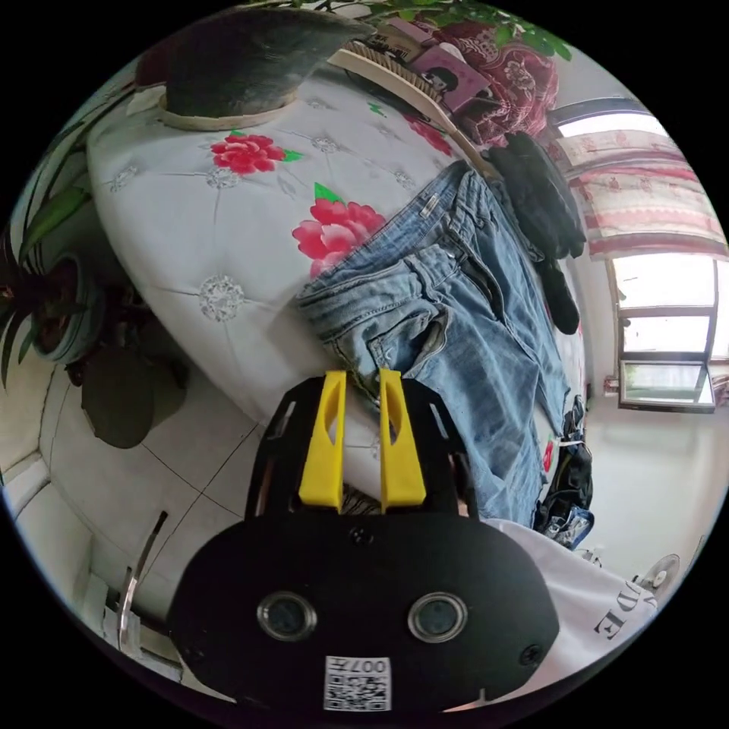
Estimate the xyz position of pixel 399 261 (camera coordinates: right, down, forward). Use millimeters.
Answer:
(40, -133, 238)

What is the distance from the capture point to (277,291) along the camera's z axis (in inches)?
6.70

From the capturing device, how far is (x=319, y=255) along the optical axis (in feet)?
0.62

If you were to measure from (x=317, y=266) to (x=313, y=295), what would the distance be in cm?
3.8

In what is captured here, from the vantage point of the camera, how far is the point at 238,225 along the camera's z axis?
0.485ft

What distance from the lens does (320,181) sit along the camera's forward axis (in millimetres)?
191

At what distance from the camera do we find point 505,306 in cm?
34.6

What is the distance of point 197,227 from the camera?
0.420 ft

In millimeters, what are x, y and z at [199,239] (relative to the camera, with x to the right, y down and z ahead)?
(-147, -115, 131)

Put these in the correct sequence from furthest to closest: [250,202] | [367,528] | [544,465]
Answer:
[544,465], [250,202], [367,528]

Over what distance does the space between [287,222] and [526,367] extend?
0.45m

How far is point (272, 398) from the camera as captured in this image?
177mm

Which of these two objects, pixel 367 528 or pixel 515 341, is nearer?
pixel 367 528

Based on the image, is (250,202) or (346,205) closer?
(250,202)

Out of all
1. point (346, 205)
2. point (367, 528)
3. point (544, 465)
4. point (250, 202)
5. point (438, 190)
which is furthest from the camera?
point (544, 465)

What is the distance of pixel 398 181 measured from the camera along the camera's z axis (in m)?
0.25

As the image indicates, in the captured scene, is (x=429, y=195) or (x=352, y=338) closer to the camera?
(x=352, y=338)

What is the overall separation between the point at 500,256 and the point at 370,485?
46.4cm

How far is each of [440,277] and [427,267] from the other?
25mm

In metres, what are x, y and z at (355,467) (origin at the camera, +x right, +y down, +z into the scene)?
(-0.013, 0.105, 0.220)

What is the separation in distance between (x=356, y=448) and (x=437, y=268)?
0.24 metres

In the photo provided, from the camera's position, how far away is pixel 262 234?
0.527ft

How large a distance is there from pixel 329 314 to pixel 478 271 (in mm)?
275
